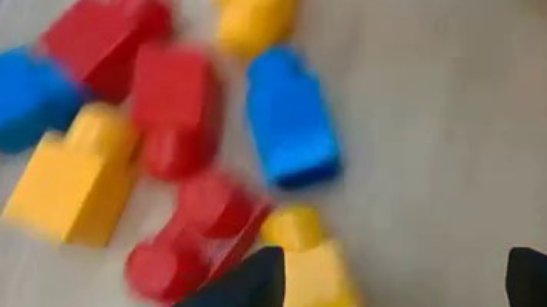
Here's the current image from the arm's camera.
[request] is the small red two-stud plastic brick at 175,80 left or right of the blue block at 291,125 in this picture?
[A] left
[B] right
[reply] A
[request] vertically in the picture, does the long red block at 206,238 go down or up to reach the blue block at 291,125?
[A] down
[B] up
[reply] B
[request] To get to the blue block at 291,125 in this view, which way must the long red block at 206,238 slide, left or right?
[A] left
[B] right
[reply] B
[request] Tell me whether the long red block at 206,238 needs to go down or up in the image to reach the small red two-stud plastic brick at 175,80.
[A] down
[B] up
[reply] B
